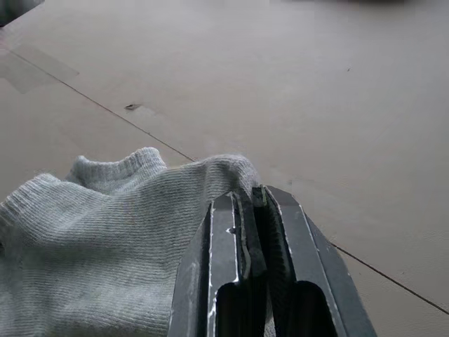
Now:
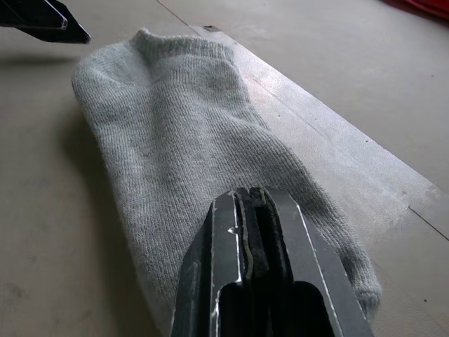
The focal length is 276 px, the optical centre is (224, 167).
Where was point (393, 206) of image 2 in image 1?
hidden
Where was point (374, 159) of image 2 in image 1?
hidden
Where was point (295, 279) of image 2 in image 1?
on the gripper
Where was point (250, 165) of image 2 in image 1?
hidden
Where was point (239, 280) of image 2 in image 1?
on the gripper
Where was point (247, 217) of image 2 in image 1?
on the gripper
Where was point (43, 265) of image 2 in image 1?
out of view
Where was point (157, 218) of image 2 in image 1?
out of view
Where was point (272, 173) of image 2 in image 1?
hidden
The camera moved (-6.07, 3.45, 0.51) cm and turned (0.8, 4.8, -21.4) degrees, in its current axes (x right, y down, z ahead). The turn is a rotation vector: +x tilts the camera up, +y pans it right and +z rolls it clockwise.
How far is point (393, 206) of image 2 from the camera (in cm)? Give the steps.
In image 1: hidden, so can't triangulate
Depth: about 12.0 cm
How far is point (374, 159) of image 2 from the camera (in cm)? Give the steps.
In image 1: hidden, so can't triangulate
Depth: about 13.8 cm
